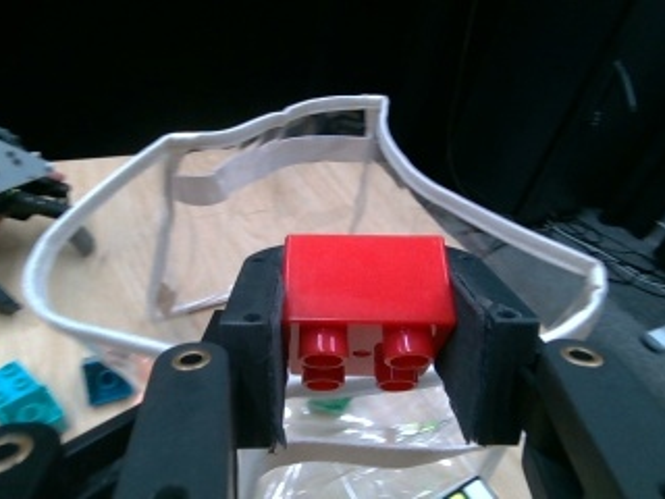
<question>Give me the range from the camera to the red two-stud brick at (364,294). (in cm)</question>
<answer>8.8 centimetres</answer>
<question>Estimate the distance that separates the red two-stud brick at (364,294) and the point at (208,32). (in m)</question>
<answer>1.125 metres</answer>
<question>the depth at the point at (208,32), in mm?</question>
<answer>1043 millimetres</answer>
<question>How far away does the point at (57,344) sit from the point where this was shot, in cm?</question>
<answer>36.4 centimetres</answer>
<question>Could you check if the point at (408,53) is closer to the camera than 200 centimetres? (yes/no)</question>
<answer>yes</answer>
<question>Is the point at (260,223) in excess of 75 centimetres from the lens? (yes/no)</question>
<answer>no</answer>
